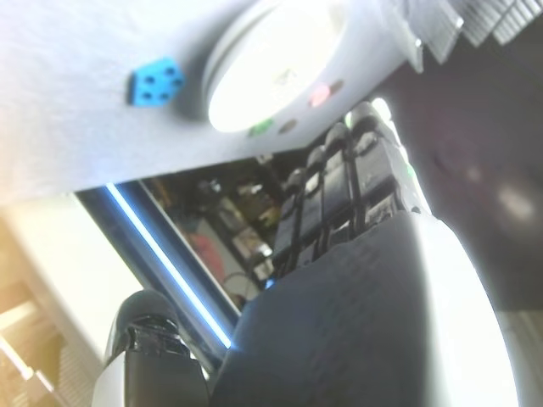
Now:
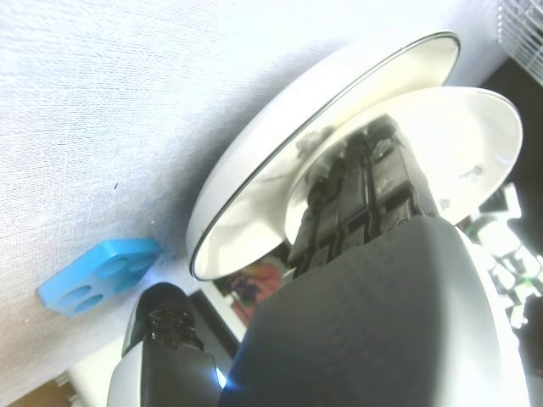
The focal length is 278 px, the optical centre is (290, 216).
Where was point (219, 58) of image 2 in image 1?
out of view
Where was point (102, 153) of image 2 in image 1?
out of view
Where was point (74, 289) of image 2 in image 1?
[145, 72]
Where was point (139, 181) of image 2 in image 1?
[189, 17]
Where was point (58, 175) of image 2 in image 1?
out of view
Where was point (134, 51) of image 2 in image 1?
out of view
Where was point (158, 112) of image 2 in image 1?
out of view
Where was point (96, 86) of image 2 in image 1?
out of view
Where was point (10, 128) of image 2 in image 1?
out of view
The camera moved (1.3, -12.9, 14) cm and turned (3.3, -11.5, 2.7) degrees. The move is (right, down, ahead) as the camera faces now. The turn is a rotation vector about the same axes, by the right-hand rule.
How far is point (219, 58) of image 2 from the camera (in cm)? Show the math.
Match in image 1: out of view, so can't triangulate
Estimated depth ≈ 8.4 cm
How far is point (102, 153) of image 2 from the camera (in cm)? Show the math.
Match in image 1: out of view, so can't triangulate
Estimated depth ≈ 8.1 cm
